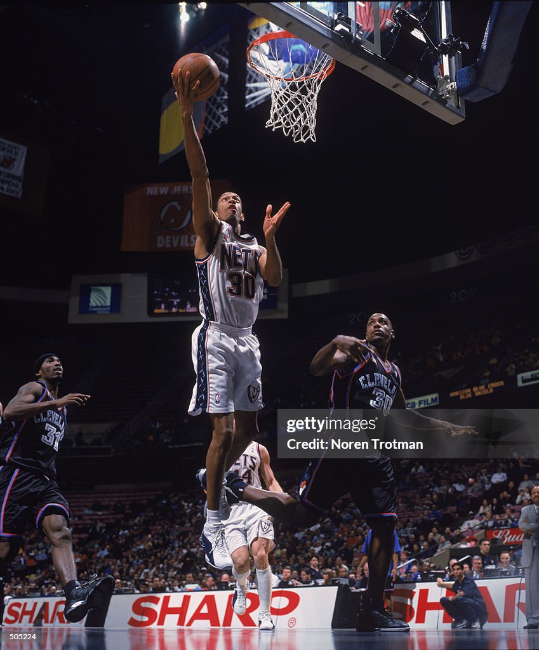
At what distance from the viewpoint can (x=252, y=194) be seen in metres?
20.7

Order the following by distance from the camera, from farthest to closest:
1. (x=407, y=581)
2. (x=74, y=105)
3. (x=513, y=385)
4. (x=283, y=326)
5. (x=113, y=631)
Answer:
(x=283, y=326) → (x=74, y=105) → (x=513, y=385) → (x=407, y=581) → (x=113, y=631)

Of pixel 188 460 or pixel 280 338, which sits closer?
pixel 188 460

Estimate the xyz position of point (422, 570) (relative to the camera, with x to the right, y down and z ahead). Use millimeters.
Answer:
(2594, 4171, 11305)

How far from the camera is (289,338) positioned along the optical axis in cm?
2558

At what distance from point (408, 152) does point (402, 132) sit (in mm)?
832

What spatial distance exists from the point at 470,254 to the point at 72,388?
15.2 meters

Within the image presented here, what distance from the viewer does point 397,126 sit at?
639 inches

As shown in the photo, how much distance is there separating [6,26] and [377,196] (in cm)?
1075

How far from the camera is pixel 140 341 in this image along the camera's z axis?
25.9 meters

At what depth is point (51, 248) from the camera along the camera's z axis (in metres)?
23.0

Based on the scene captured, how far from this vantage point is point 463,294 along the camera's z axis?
22156 millimetres

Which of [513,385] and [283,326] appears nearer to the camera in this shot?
[513,385]

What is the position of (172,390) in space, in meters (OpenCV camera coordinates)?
(-3.63, 2.46, 24.92)

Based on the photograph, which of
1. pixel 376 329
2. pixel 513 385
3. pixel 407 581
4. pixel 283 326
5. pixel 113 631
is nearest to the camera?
pixel 376 329

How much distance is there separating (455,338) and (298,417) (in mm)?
5551

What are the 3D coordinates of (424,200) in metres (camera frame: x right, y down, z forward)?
(4.38, -3.53, 18.84)

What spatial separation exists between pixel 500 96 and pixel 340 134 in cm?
456

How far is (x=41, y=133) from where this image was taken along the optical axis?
2041 centimetres

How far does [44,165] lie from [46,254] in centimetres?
577

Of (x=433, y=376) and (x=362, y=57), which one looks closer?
(x=362, y=57)

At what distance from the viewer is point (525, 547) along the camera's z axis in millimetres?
7277

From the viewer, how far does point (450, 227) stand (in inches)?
770
